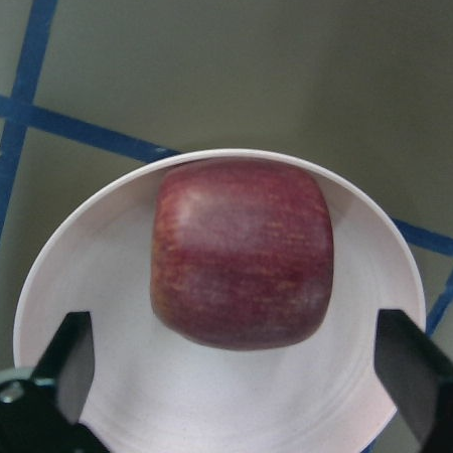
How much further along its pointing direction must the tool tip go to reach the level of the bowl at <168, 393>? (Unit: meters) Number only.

0.08

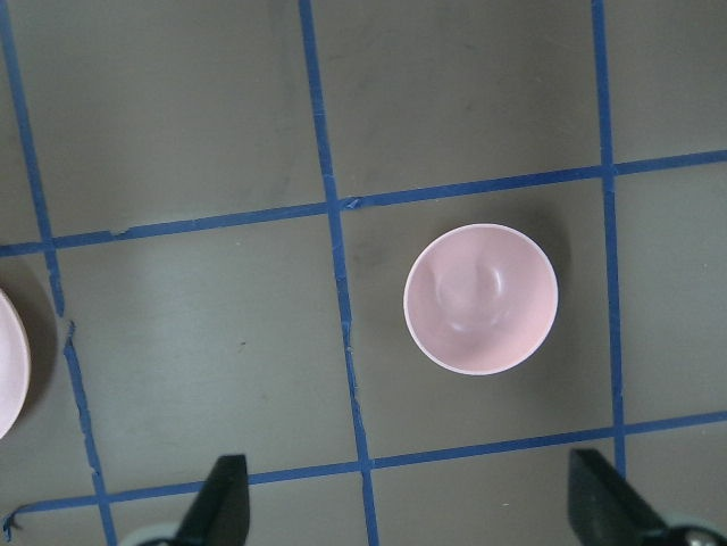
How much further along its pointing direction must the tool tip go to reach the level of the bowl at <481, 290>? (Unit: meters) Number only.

0.30

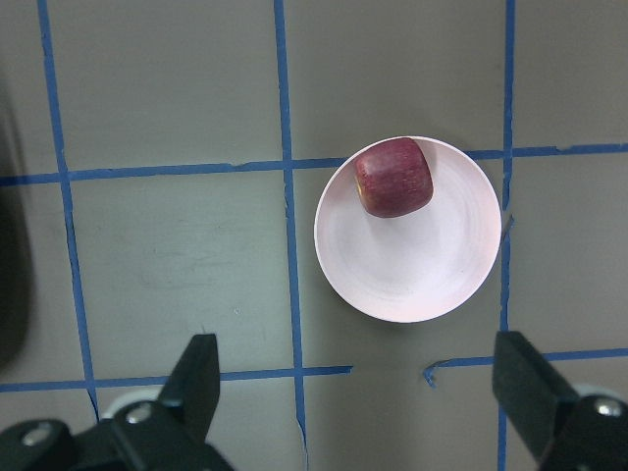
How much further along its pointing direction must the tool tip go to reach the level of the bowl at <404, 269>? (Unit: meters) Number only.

0.34

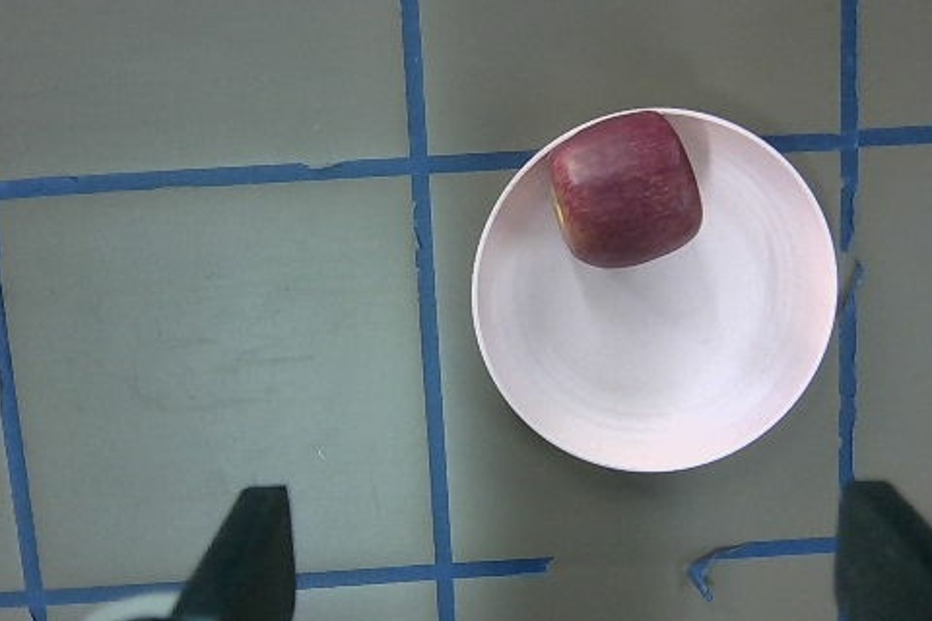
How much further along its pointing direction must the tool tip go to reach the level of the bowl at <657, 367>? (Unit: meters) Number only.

0.35

